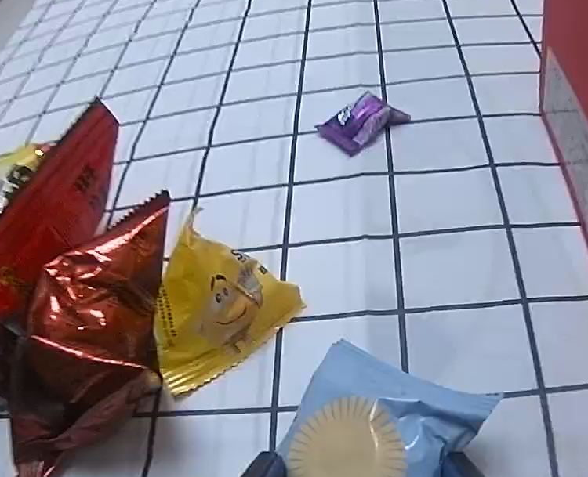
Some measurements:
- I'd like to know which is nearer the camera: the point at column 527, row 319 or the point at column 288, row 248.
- Looks like the point at column 527, row 319.
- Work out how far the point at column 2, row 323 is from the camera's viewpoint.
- It's roughly 22.2 cm from the lens.
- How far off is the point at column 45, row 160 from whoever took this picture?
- Around 22.7 cm.
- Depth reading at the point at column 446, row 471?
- The point at column 446, row 471 sits about 12.3 cm away.
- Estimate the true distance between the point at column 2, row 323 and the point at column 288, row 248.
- Best guess: 12.7 cm.
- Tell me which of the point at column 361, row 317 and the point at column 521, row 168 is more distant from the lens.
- The point at column 521, row 168 sits farther back.
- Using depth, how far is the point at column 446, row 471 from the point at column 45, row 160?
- Just about 19.4 cm.
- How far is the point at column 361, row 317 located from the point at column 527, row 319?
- The distance is about 6.4 cm.
